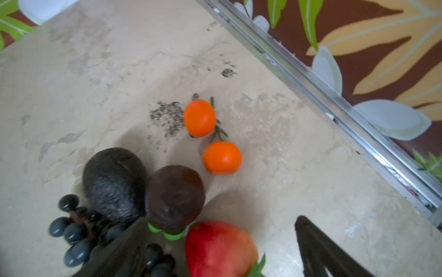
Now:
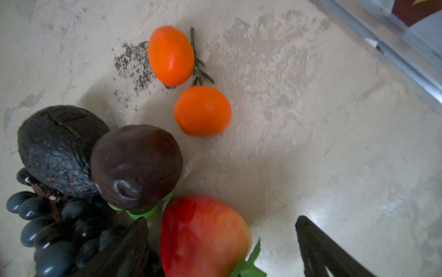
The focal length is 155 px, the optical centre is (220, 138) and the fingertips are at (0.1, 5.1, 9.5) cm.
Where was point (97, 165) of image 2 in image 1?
[154, 195]
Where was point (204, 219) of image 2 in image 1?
[225, 237]
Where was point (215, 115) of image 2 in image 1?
[231, 161]
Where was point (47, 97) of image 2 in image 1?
[86, 136]
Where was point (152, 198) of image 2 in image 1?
[186, 221]
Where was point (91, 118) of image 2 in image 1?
[135, 157]
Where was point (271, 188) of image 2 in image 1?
[269, 216]
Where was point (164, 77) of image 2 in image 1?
[195, 132]
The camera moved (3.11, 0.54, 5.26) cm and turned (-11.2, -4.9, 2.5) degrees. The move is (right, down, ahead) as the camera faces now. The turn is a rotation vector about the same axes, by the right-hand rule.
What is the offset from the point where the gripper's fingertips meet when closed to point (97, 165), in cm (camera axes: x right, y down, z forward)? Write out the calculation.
Match in image 1: (154, 195)
Lens distortion: small
With the camera's turn undone = (154, 195) rotated by (11.2, 4.9, -2.5) degrees = (174, 164)
Disparity in x = 174 - 97 = 77 px
Pixels from centre = 174 - 220 = -46 px
Depth = (focal length * move right - pixels from centre * move ahead) / disparity = (155 * 3.11 - (-46) * 5.26) / 77 = (482.05 - (-241.96)) / 77 = 724.01 / 77 = 9.4 cm
Right of the camera = (x - centre x) * depth / focal length = (97 - 220) * 9.4 / 155 = -7.5 cm
Down from the camera = (y - centre y) * depth / focal length = (165 - 138) * 9.4 / 155 = 1.6 cm
From the fingertips = (right, down, depth) - fingertips = (-7.5, 1.6, 9.4) - (0.1, 5.1, 9.5) = (-7.6, -3.5, -0.1) cm
Is that point where the fingertips would close? no
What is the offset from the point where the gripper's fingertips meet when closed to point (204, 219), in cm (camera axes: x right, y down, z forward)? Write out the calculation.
Match in image 1: (225, 237)
Lens distortion: small
With the camera's turn undone = (225, 237) rotated by (11.2, 4.9, -2.5) degrees = (241, 199)
Disparity in x = 241 - 204 = 37 px
Pixels from centre = 241 - 220 = 21 px
Depth = (focal length * move right - pixels from centre * move ahead) / disparity = (155 * 3.11 - 21 * 5.26) / 37 = (482.05 - 110.46) / 37 = 371.59 / 37 = 10.0 cm
Right of the camera ≈ -1.0 cm
Down from the camera ≈ 4.9 cm
From the fingertips = (right, down, depth) - fingertips = (-1.0, 4.9, 10.0) - (0.1, 5.1, 9.5) = (-1.1, -0.2, 0.5) cm
Is that point where the fingertips would close? maybe
